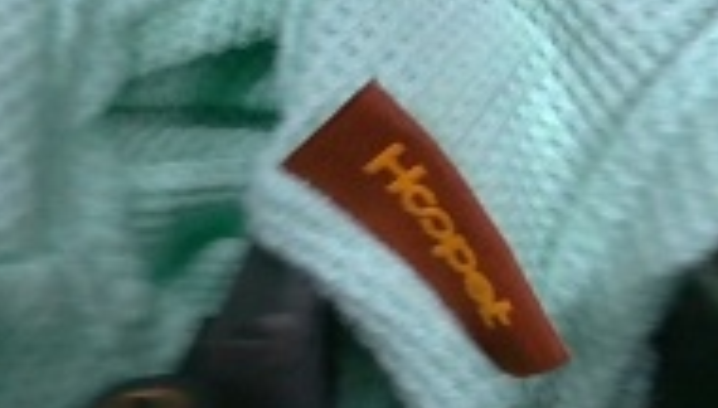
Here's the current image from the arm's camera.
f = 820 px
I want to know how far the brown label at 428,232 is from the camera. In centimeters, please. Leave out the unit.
9.0

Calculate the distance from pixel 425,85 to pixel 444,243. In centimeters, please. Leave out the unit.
1.8

